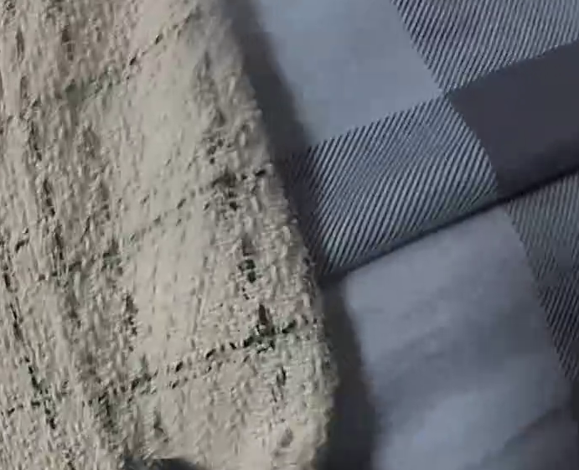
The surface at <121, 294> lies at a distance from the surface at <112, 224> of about 0.8 inches.
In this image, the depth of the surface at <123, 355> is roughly 5.0 inches.
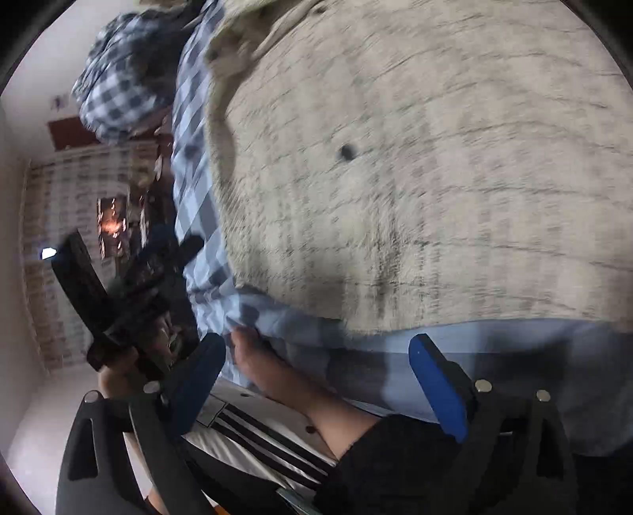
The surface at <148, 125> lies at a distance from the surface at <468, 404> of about 72.2 inches.
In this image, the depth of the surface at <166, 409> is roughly 2.4 inches.
